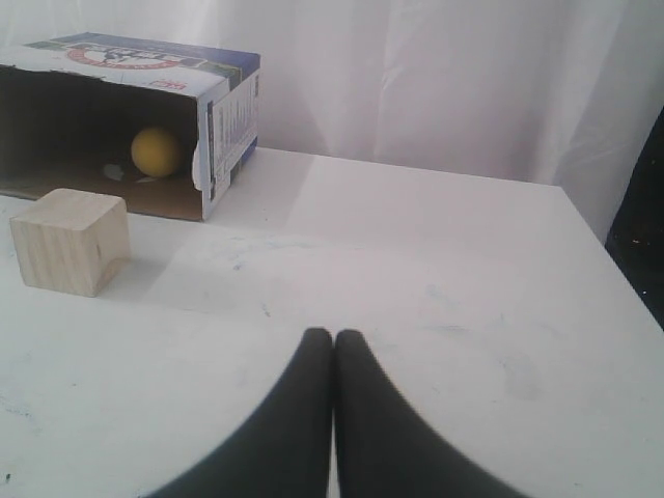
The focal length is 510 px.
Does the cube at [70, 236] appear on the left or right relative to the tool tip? Left.
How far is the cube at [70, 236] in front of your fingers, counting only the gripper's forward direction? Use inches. 10.2in.
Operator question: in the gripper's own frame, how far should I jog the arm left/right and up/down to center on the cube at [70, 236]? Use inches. Left 7.6in; down 2.7in.
